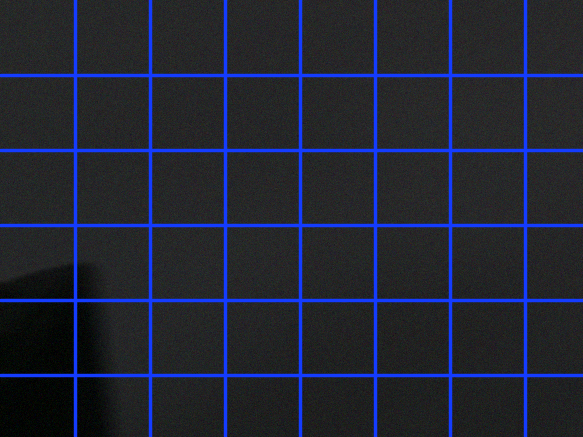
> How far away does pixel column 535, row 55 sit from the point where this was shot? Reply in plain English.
About 6.5 inches from the camera.
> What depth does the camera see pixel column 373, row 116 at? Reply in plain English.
It's roughly 6.6 inches from the lens.
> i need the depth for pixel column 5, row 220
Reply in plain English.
Looks like 6.5 inches.
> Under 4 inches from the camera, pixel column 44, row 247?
no
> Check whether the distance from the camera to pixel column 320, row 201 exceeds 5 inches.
yes
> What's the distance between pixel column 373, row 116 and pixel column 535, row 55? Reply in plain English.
Around 1.4 inches.
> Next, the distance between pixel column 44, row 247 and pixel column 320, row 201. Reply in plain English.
approx 2.1 inches
